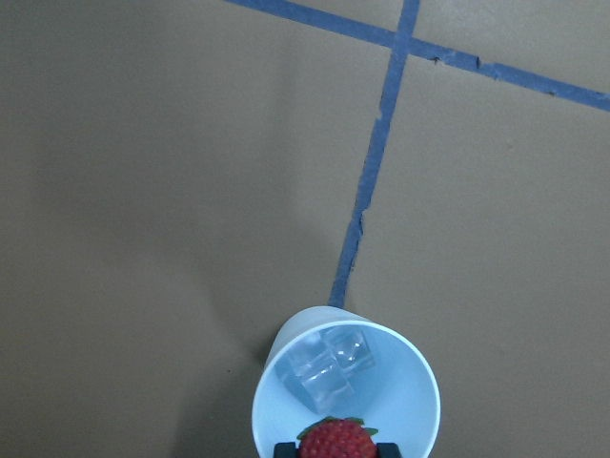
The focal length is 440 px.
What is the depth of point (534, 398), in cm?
27.6
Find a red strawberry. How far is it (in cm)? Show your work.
Pixel: (334, 438)
Edges: (297, 437), (370, 437)
Apparent span = 370 - 297 = 73 px
Real span: about 2.6 cm
Depth = focal length * real span / apparent span = 440 * 2.6 / 73 = 15.7 cm
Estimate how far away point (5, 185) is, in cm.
24.1
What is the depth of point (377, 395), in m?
0.24
